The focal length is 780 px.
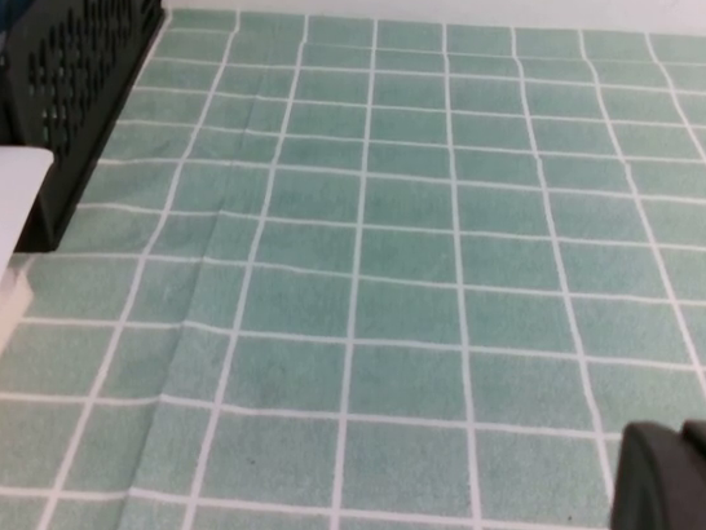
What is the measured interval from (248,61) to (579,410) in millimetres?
308

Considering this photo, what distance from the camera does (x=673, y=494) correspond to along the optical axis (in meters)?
0.090

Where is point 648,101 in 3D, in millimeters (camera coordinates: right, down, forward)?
(179, -100, 476)

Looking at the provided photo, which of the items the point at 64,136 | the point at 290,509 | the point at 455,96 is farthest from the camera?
the point at 455,96

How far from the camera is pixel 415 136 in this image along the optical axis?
0.439m

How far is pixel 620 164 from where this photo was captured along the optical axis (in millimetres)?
426

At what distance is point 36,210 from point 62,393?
0.085m

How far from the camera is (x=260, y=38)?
51.6 cm

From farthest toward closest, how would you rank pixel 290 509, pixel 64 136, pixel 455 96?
pixel 455 96 > pixel 64 136 > pixel 290 509

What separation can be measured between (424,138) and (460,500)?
0.227m

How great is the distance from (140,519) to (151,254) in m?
0.132

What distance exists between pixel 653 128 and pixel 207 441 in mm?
319

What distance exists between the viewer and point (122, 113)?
1.452 ft

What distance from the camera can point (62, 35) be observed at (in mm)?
349

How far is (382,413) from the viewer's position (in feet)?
0.964

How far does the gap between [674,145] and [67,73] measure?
0.322 metres

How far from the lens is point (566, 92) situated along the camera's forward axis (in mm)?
481

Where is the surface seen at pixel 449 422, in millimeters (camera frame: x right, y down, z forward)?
(36, 59, 293)

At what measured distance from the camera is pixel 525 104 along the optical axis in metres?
0.469

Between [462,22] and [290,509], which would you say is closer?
[290,509]

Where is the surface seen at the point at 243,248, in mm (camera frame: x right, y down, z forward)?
(-50, -7, 359)

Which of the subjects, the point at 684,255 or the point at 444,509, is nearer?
the point at 444,509

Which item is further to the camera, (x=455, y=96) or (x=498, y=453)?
(x=455, y=96)
